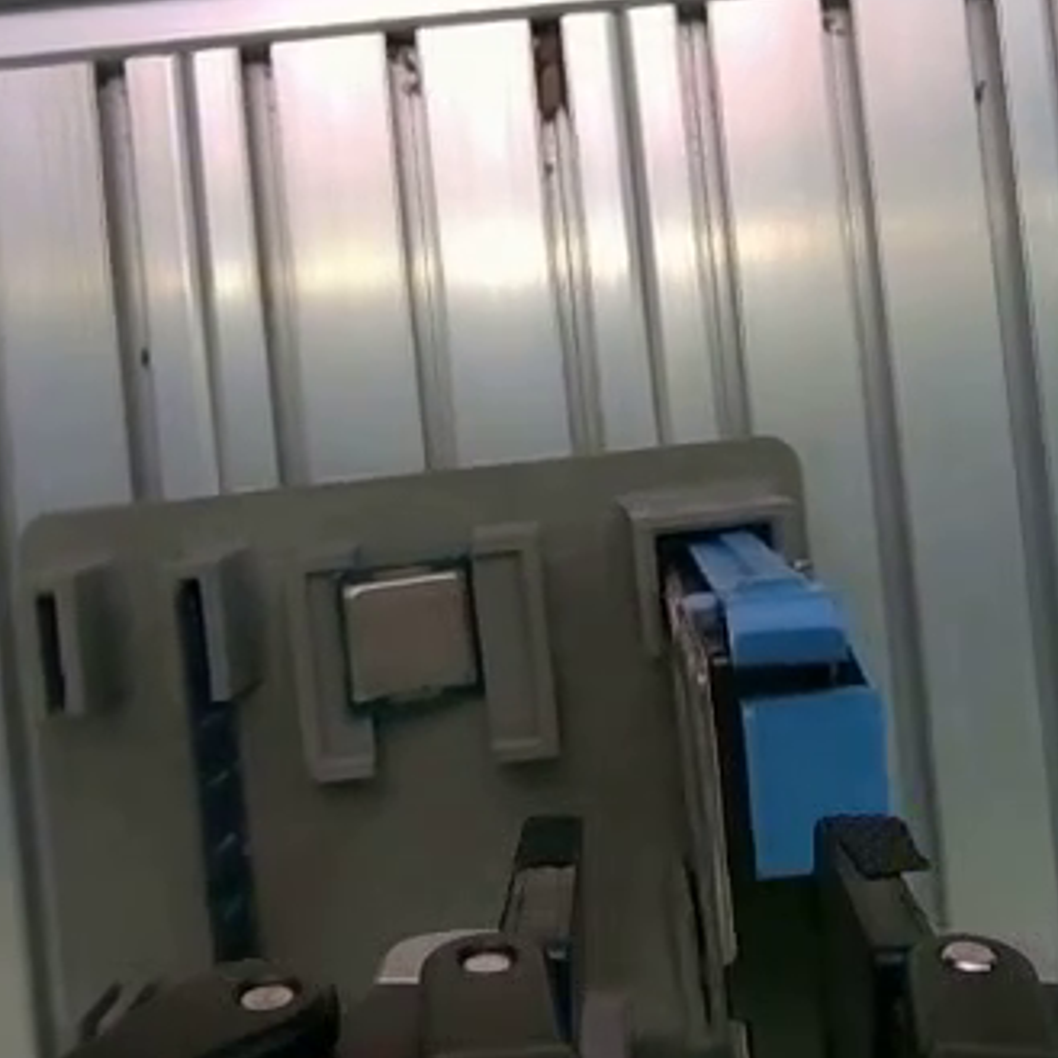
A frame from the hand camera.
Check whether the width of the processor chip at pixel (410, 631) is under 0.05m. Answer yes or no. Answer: yes
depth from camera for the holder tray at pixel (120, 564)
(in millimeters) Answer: about 335mm
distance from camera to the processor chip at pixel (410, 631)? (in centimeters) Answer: about 32.7cm
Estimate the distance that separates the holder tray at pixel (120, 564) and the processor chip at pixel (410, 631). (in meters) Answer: about 0.080m
